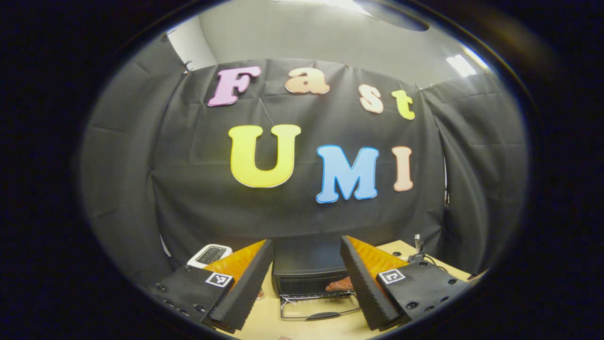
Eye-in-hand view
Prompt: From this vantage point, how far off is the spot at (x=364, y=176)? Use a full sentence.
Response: The camera's distance to the spot at (x=364, y=176) comes out to 776 millimeters.

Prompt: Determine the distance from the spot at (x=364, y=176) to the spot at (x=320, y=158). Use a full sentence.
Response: The spot at (x=364, y=176) and the spot at (x=320, y=158) sit about 272 millimeters from each other.

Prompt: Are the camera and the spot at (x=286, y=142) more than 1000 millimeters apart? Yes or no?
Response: no

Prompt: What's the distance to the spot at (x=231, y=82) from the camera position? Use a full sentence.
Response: The range from the camera to the spot at (x=231, y=82) is 675 millimeters.

